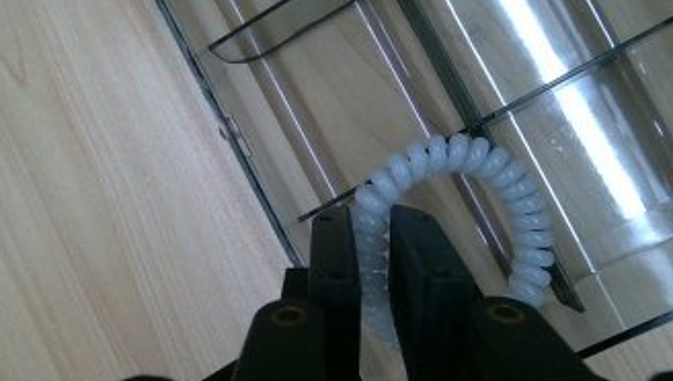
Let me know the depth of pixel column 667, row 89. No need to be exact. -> 14 centimetres
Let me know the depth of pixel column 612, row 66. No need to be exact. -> 14 centimetres
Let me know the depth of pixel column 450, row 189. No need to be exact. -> 15 centimetres
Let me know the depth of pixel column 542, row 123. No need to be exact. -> 15 centimetres
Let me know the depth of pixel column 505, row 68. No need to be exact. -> 15 centimetres
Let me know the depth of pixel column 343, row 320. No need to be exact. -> 7 centimetres
